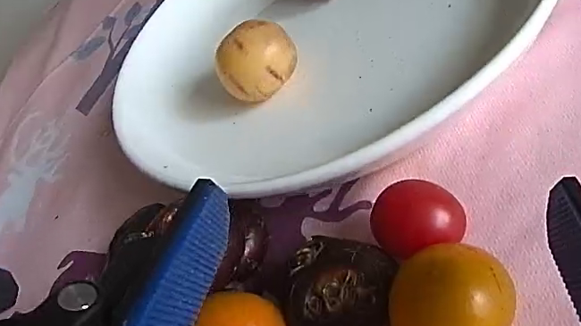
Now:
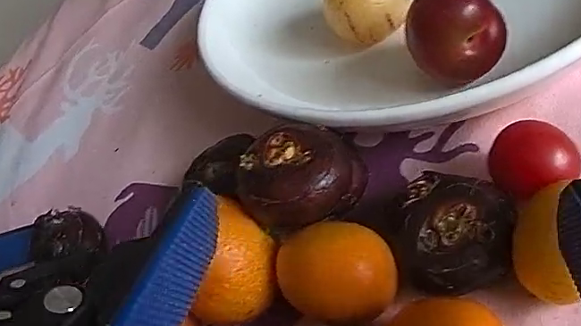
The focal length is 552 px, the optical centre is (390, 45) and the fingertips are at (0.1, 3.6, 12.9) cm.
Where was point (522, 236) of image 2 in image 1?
[399, 302]
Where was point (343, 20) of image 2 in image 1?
[231, 83]
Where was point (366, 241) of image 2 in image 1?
[257, 310]
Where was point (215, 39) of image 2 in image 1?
[125, 109]
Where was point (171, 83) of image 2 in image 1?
[103, 149]
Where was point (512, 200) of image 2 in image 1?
[394, 263]
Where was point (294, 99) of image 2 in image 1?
[196, 167]
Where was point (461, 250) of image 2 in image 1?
[343, 316]
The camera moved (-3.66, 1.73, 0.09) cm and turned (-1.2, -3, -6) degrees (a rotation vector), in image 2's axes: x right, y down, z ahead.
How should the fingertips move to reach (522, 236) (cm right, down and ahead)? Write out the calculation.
In image 1: (399, 302)
Lens distortion: too large to triangulate
Depth by eye: about 14.8 cm
Right of the camera: about 3.8 cm
Down from the camera: about 5.5 cm
Offset = (right, down, depth) - fingertips = (3.8, 5.5, 14.8) - (0.1, 3.6, 12.9) = (3.7, 1.9, 1.9) cm
Would closing now pinch that exact spot? no
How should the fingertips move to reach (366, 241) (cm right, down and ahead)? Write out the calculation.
In image 1: (257, 310)
Lens distortion: too large to triangulate
Depth by eye: about 16.2 cm
Right of the camera: about -0.7 cm
Down from the camera: about 6.0 cm
Offset = (right, down, depth) - fingertips = (-0.7, 6.0, 16.2) - (0.1, 3.6, 12.9) = (-0.8, 2.4, 3.3) cm
Would closing now pinch that exact spot? no
